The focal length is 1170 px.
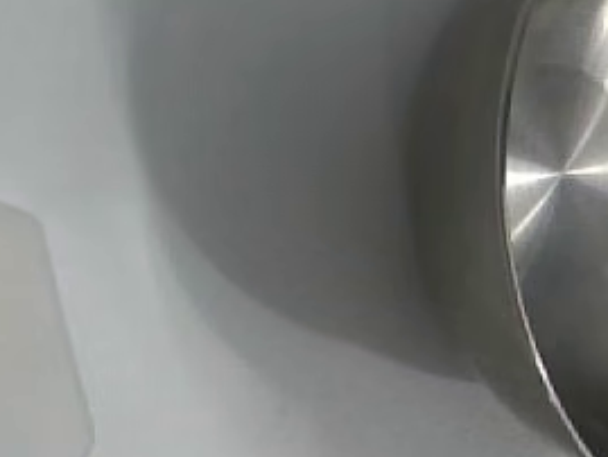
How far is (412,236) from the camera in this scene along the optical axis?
1.298ft

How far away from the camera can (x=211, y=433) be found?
14.26 inches

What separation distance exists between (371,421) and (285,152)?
95 mm

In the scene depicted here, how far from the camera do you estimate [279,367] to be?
37.4cm

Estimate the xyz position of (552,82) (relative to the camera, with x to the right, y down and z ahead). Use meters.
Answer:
(0.084, -0.050, 0.398)

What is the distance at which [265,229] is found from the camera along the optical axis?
0.368 meters

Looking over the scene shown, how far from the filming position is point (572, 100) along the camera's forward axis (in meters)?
0.404

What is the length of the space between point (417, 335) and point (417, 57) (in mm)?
95

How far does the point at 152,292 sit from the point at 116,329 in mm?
15

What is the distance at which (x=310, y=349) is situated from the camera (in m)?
0.380

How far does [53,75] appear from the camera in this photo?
33.2cm

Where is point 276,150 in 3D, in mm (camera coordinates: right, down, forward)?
(-9, -25, 370)

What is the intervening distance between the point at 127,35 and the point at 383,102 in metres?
0.092

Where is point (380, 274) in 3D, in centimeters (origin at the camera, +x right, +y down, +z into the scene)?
(2.6, 1.5, 39.2)

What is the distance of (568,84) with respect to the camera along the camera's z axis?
0.401m

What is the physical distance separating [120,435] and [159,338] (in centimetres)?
3.0

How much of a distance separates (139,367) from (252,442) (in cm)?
4.6

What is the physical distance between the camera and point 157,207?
34.9cm
